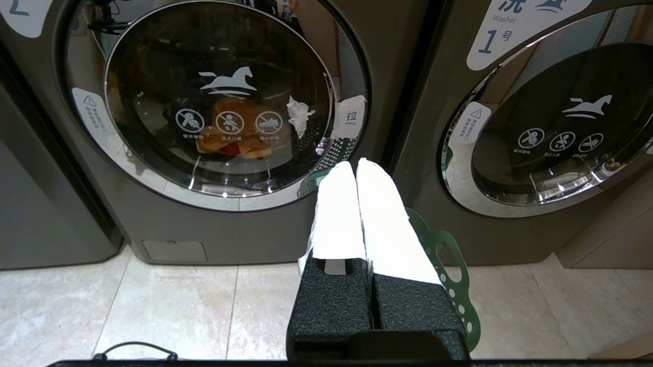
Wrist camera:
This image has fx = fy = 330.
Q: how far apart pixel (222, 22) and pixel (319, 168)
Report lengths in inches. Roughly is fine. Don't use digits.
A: fourteen inches
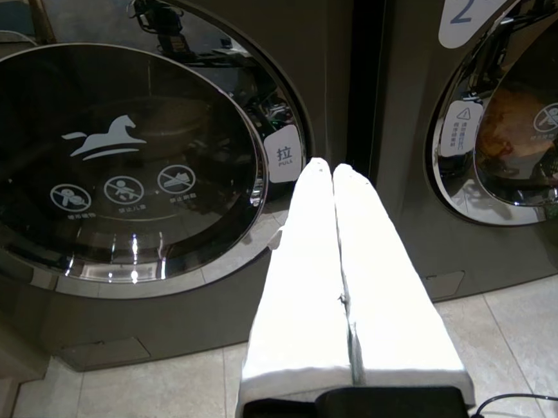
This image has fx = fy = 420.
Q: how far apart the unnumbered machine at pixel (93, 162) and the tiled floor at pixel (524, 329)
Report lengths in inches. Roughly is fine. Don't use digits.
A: thirty-nine inches
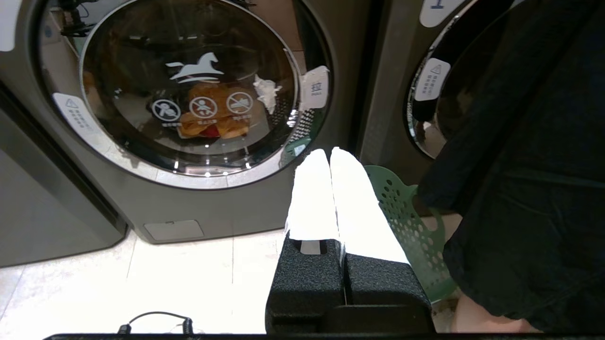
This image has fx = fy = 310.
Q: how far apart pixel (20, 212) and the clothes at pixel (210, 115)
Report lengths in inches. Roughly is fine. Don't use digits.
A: twenty-three inches
